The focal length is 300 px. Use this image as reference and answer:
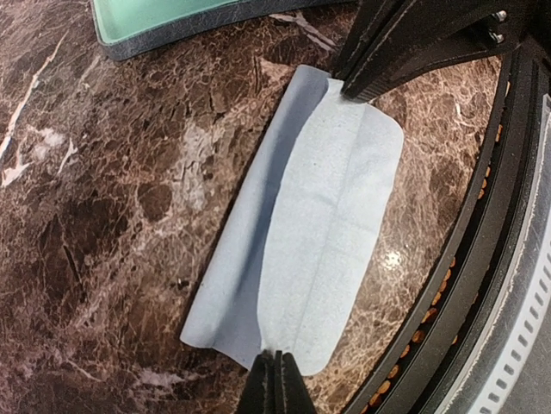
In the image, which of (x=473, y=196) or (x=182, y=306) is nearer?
(x=182, y=306)

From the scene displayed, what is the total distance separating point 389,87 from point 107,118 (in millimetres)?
124

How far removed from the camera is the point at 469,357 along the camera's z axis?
13.0cm

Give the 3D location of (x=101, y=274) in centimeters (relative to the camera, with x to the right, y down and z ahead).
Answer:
(-7.2, 2.9, 11.2)

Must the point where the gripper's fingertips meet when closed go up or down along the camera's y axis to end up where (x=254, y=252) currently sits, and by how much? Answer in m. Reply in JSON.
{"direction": "up", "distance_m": 0.036}

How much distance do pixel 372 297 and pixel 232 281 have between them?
0.065 m

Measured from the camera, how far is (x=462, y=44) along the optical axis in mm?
86

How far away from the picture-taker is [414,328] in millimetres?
129

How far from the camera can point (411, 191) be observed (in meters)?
0.138

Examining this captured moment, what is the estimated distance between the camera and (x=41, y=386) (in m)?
0.098

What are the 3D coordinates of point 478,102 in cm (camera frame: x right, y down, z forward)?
(14.3, -7.2, 15.7)

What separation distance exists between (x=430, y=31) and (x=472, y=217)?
0.396 ft

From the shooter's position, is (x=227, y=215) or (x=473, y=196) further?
(x=473, y=196)

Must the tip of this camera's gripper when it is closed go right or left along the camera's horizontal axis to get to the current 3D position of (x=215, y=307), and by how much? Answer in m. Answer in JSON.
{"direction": "left", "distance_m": 0.024}

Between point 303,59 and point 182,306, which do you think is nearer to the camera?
point 182,306

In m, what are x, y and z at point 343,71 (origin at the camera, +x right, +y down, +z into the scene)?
(0.028, -0.050, 0.098)

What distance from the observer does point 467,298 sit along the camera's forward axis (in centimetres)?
13.6

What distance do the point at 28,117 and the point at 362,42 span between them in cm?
16.0

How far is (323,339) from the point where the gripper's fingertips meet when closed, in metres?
0.037

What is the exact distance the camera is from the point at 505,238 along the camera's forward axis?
146 mm

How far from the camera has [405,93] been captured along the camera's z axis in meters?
0.146

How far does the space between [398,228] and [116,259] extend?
0.427ft

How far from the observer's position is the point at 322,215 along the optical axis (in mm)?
121

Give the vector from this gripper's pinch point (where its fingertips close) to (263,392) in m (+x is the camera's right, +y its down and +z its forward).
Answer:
(-0.004, -0.006, -0.026)

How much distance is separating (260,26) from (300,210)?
0.337ft
